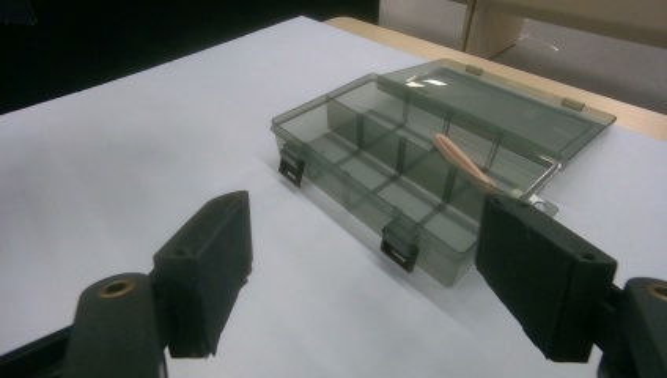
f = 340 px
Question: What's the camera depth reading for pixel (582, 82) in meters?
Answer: 1.713

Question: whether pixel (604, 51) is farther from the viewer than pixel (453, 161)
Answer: Yes

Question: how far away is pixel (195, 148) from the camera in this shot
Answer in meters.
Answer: 0.345

